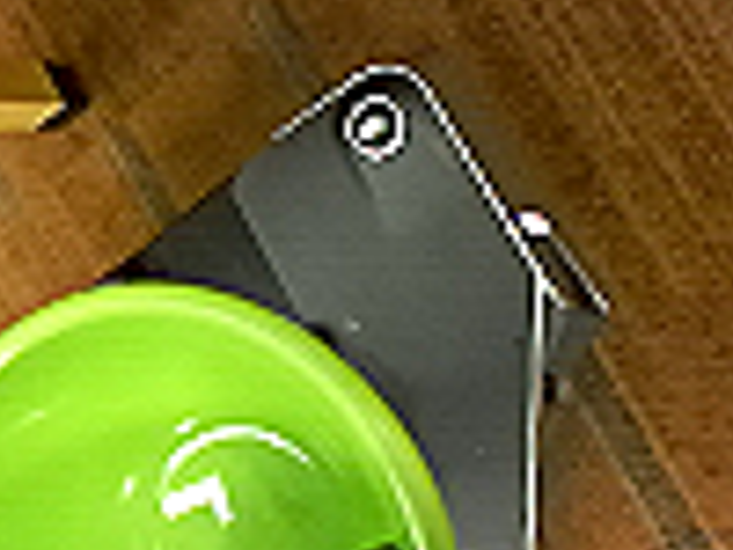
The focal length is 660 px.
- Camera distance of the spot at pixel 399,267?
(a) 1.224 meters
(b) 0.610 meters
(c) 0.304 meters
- b
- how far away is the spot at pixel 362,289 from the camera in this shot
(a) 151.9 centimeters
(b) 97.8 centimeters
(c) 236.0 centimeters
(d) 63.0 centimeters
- d
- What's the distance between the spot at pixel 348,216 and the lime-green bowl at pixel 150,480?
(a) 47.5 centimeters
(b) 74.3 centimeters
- a
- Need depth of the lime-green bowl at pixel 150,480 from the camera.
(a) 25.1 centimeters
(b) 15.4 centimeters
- b
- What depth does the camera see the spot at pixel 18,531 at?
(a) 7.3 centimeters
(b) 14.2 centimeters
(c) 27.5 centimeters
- b
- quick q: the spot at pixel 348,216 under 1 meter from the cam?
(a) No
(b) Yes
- b
